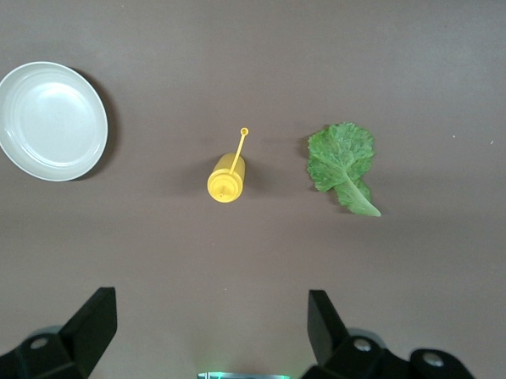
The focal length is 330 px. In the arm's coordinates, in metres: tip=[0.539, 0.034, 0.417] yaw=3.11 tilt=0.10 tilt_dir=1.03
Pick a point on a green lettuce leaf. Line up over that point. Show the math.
Green lettuce leaf: pixel (341, 150)
Going straight down, the gripper lands at: (237, 181)
Error right in the image ≈ 0.167 m
Error up in the image ≈ 0.023 m
Image right, in the arm's axes = (cos(yaw), sin(yaw)) = (cos(3.11), sin(3.11)) = (-1.000, 0.032)
Image up, in the arm's axes = (-sin(yaw), cos(yaw)) = (-0.032, -1.000)
Move = error right × image right + error up × image up = 0.167 × (-1.000, 0.032) + 0.023 × (-0.032, -1.000) = (-0.168, -0.018) m
Goal = tip + move = (0.539, 0.034) + (-0.168, -0.018) = (0.371, 0.016) m
Distance to move = √((-0.168)² + (-0.018)²) = 0.169 m
Lined up already (within 0.02 m)? 0.169 ≥ 0.02, so no
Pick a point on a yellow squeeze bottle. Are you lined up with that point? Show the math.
Yellow squeeze bottle: pixel (226, 180)
Going straight down, the gripper lands at: (237, 181)
Error right in the image ≈ -0.013 m
Error up in the image ≈ 0.002 m
Image right, in the arm's axes = (cos(yaw), sin(yaw)) = (cos(3.11), sin(3.11)) = (-1.000, 0.032)
Image up, in the arm's axes = (-sin(yaw), cos(yaw)) = (-0.032, -1.000)
Move = error right × image right + error up × image up = -0.013 × (-1.000, 0.032) + 0.002 × (-0.032, -1.000) = (0.013, -0.002) m
Goal = tip + move = (0.539, 0.034) + (0.013, -0.002) = (0.552, 0.032) m
Distance to move = √(0.013² + (-0.002)²) = 0.013 m
Lined up (within 0.02 m)? 0.013 < 0.02, so yes
